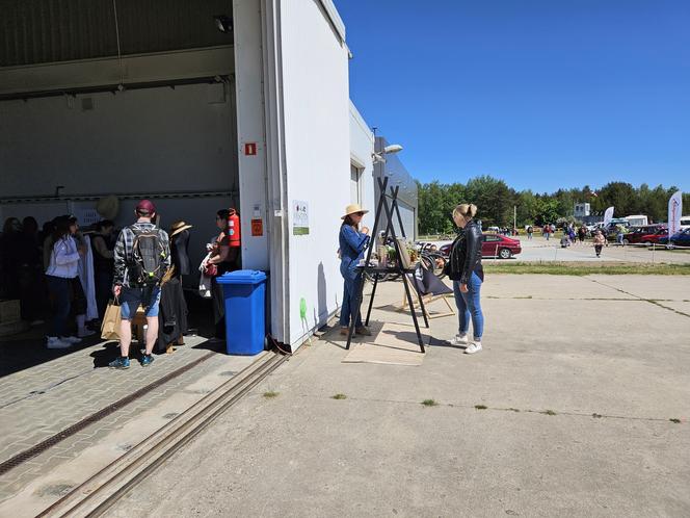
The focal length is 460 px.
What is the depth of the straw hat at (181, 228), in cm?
615.2
